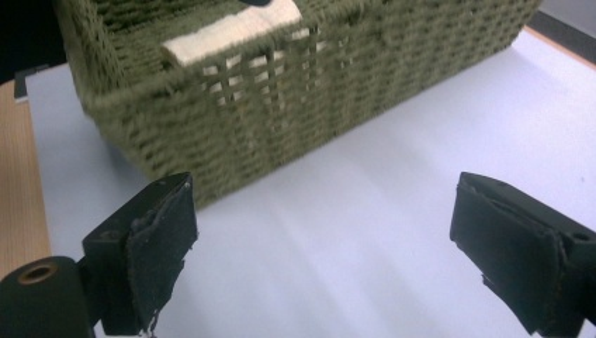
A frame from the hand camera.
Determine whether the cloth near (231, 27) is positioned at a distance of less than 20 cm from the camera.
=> no
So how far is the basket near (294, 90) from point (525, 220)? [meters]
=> ~0.144 m
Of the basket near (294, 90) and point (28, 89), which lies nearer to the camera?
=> The basket near (294, 90) is closer to the camera.
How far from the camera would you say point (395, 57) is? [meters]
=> Roughly 0.222 m.
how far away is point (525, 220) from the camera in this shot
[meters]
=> Around 0.066 m.
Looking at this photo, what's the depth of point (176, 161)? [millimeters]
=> Looks like 175 mm.
